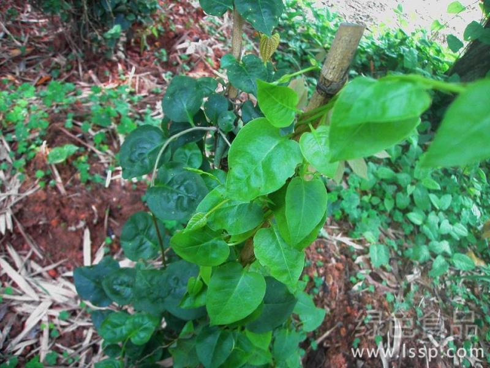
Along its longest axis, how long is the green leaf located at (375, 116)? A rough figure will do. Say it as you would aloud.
eight centimetres

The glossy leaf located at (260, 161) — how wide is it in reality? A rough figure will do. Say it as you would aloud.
seven centimetres

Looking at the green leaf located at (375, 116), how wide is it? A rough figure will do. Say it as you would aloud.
six centimetres

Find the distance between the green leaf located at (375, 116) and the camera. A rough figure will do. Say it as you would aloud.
thirty-three centimetres

